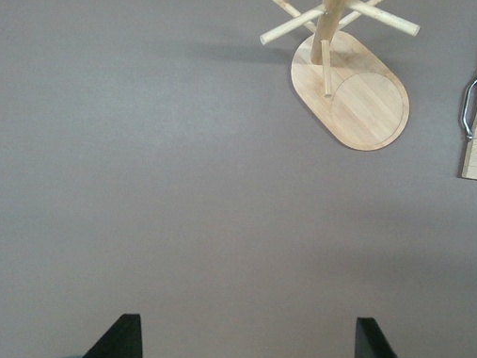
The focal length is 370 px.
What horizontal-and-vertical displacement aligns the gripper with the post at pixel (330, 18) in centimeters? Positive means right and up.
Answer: (7.4, 23.8)
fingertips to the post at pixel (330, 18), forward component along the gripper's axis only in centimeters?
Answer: 25.5
